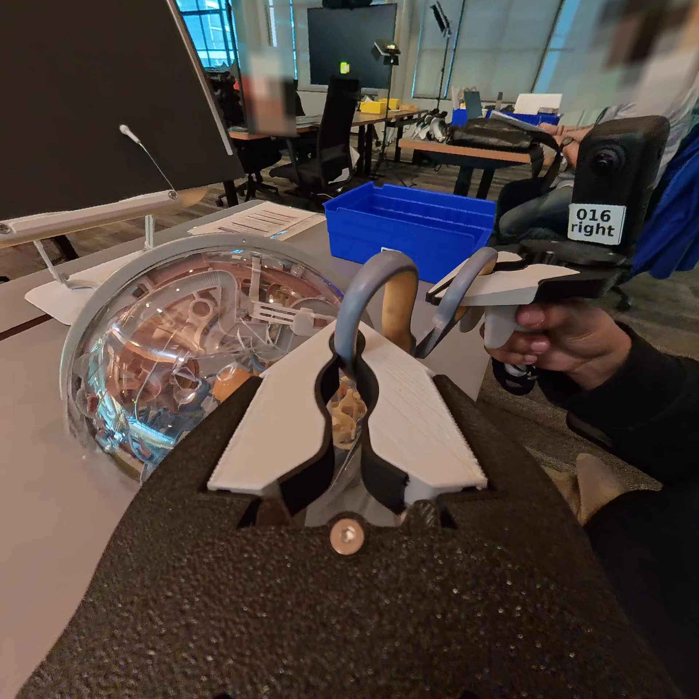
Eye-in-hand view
From this vantage point, how far off is the spot at pixel (x=601, y=501)?
(A) 31.0 centimeters (B) 16.6 centimeters
A
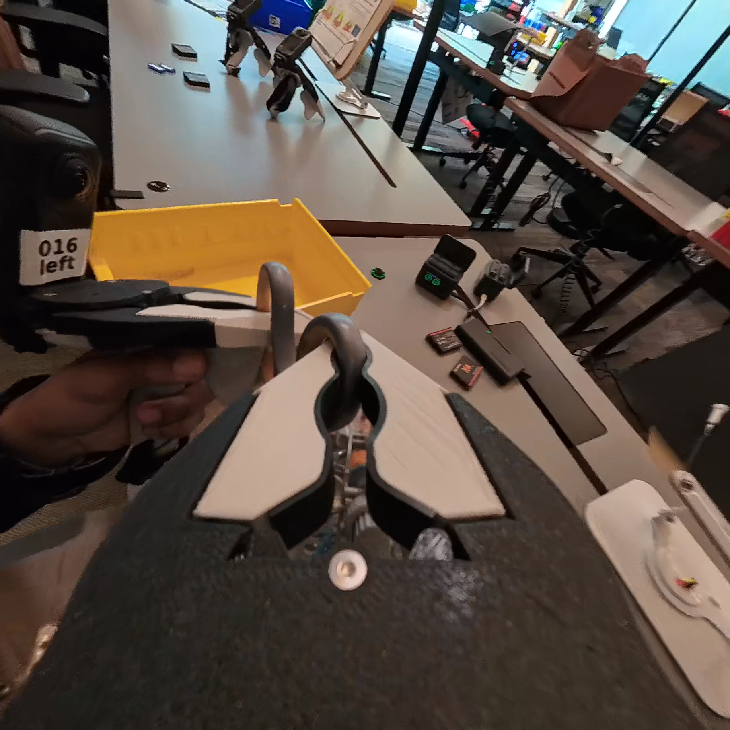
From this vantage point, how far off is the yellow bin at (x=222, y=247)?
(A) 72.8 centimeters (B) 49.2 centimeters
B
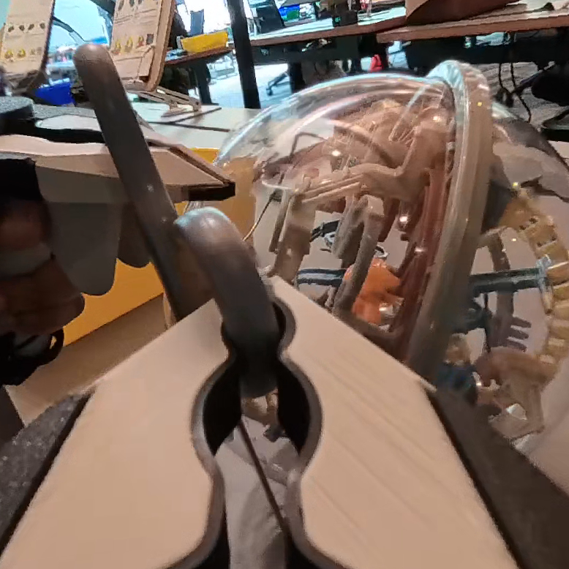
From this vantage point, how far off is the spot at pixel (x=328, y=142)?
(A) 12.8 centimeters (B) 21.8 centimeters
B
